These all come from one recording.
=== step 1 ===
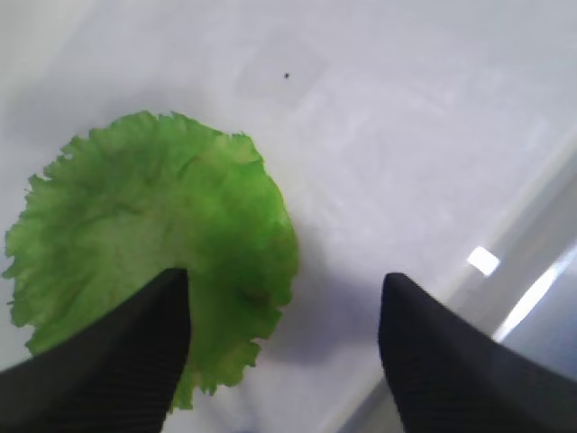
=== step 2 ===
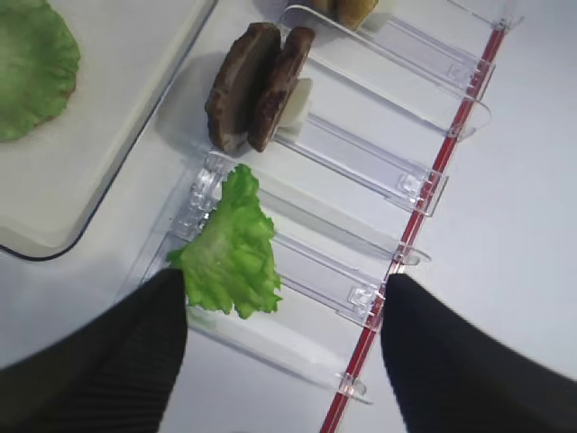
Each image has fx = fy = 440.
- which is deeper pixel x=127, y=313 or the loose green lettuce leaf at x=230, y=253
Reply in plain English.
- That would be the loose green lettuce leaf at x=230, y=253.
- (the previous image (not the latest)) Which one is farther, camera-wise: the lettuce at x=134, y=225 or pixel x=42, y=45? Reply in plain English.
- Looks like pixel x=42, y=45.
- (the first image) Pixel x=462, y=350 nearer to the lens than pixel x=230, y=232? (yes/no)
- yes
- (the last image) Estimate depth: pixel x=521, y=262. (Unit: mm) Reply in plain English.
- I'd say 376 millimetres.
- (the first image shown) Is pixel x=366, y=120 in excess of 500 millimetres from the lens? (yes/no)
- no
